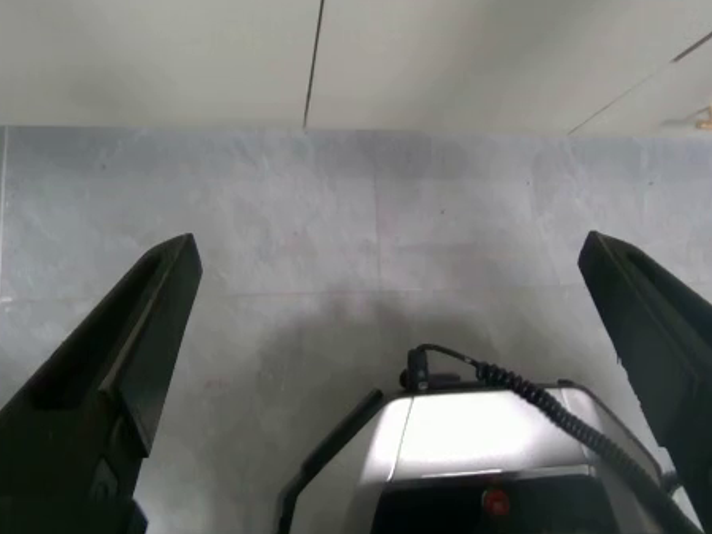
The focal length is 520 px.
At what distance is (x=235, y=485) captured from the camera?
75.9 centimetres

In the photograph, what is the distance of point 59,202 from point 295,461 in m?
0.521

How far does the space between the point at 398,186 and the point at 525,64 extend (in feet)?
1.115

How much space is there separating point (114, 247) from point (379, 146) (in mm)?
437

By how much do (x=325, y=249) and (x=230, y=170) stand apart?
19.1 centimetres

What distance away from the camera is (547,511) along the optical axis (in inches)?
23.00

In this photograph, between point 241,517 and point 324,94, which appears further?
point 241,517

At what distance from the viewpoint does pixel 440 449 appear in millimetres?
578

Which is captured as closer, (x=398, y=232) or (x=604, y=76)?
(x=604, y=76)

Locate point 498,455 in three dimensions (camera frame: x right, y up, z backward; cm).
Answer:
(16.3, -21.5, -58.4)

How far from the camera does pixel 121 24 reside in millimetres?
416

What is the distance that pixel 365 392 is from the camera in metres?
0.801

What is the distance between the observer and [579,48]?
0.504 m

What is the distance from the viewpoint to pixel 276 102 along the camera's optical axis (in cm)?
56.7

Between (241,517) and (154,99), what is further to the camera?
(241,517)

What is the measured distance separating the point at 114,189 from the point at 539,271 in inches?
27.15

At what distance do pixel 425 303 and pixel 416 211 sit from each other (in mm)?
150

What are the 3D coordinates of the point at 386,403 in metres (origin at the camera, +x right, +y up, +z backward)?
(0.034, -0.154, -0.580)

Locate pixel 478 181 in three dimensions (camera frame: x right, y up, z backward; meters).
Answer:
(0.204, 0.143, -0.868)

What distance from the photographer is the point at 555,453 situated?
1.934ft

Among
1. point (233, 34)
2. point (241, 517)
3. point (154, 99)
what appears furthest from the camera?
point (241, 517)

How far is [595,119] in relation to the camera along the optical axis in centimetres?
68.8

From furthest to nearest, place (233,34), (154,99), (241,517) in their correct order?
1. (241,517)
2. (154,99)
3. (233,34)
